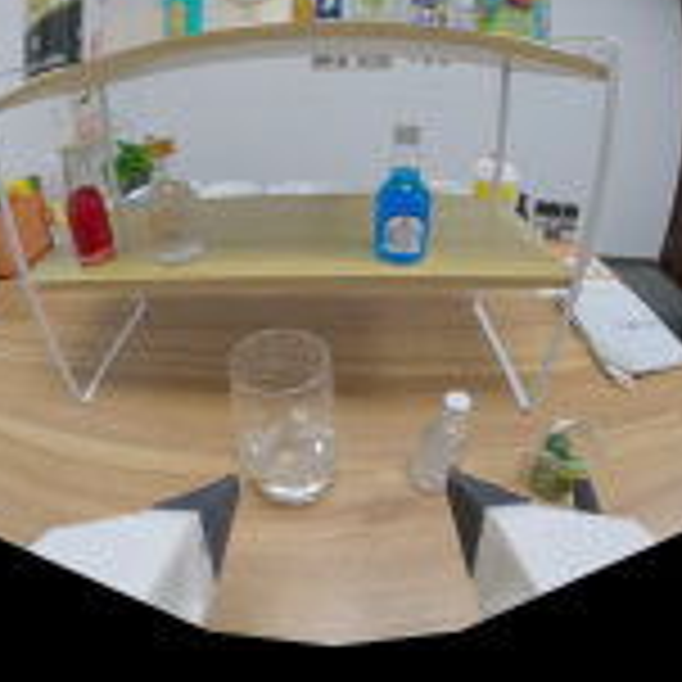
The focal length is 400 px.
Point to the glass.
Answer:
[282, 417]

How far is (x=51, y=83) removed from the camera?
17.0 cm

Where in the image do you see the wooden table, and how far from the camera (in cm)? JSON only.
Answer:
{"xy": [56, 426], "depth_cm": 33.7}

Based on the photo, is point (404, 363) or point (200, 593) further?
point (404, 363)

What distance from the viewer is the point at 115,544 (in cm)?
7.3

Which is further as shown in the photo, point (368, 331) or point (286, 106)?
point (286, 106)

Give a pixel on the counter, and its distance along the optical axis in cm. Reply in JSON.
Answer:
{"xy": [101, 426], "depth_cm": 34.8}

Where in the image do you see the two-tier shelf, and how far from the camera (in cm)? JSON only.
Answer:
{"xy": [313, 38], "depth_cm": 17.5}

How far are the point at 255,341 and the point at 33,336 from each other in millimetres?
447

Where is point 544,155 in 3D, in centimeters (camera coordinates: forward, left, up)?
(186.9, -118.4, 102.7)

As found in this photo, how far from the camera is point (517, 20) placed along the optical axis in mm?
170

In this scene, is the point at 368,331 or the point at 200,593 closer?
the point at 200,593

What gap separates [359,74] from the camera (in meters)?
1.630

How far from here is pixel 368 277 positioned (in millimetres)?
274

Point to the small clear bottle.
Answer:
[440,444]

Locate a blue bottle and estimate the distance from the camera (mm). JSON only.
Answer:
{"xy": [404, 210], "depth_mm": 259}

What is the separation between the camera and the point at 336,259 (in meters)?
0.293

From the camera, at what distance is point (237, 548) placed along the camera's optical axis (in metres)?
0.266

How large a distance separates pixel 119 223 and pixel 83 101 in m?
1.207

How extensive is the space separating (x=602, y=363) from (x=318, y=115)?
183.9cm

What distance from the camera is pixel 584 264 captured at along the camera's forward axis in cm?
26.2

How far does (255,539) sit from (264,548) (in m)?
0.011

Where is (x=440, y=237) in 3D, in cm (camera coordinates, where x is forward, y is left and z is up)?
(32.8, -8.7, 8.9)
